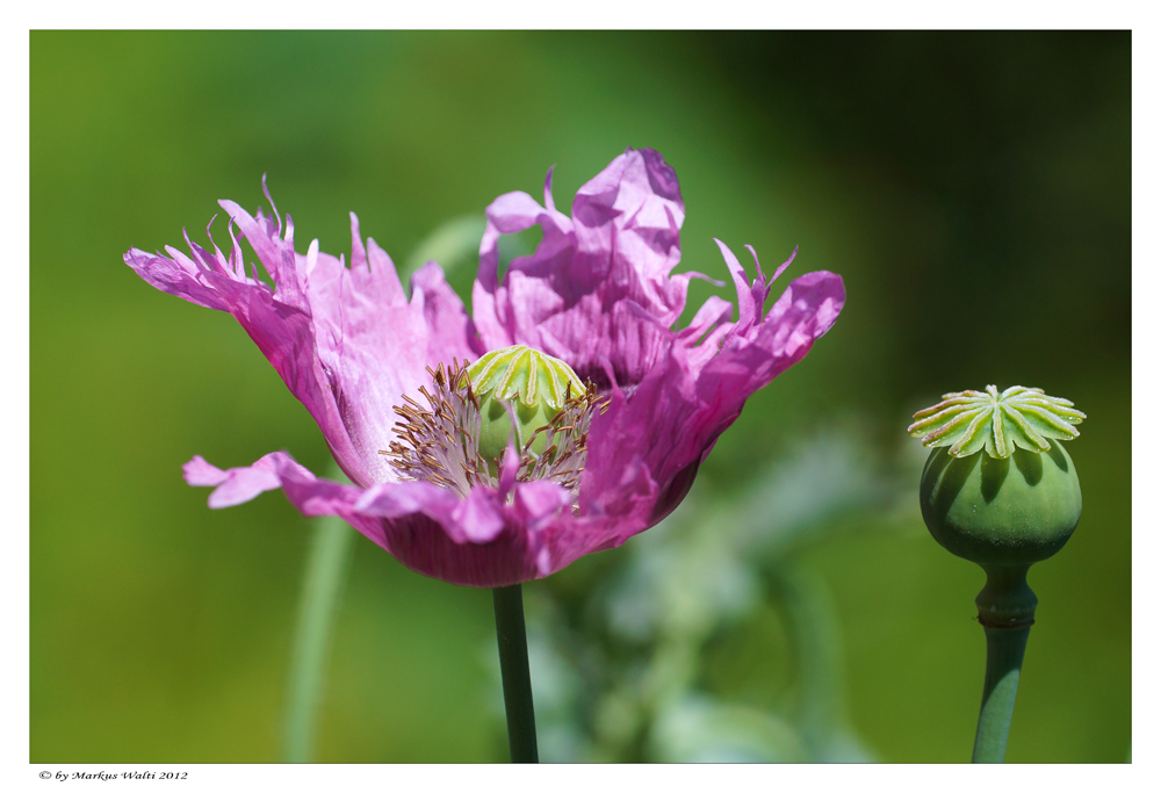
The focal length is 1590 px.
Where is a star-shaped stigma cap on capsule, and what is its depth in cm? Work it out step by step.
Location: (997, 420)
Endpoints: (907, 427), (1083, 416)
Apparent size = sqrt((1083 - 907)**2 + (427 - 416)**2) = 176 px
Physical size ~ 2.3 cm
Depth = focal length * physical size / apparent size = 1590 * 2.3 / 176 = 20.8 cm
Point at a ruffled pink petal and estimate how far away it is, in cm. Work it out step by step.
Location: (437, 521)
Endpoints: (186, 476), (618, 542)
Apparent size = sqrt((618 - 186)**2 + (542 - 476)**2) = 437 px
Physical size ~ 5.6 cm
Depth = focal length * physical size / apparent size = 1590 * 5.6 / 437 = 20.4 cm
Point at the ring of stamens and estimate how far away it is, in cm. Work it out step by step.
Location: (458, 438)
Endpoints: (395, 433), (585, 442)
Apparent size = sqrt((585 - 395)**2 + (442 - 433)**2) = 190 px
Physical size ~ 3.0 cm
Depth = focal length * physical size / apparent size = 1590 * 3.0 / 190 = 25.1 cm
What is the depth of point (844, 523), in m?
0.327
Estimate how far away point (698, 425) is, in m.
0.219
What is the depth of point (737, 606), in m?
0.335
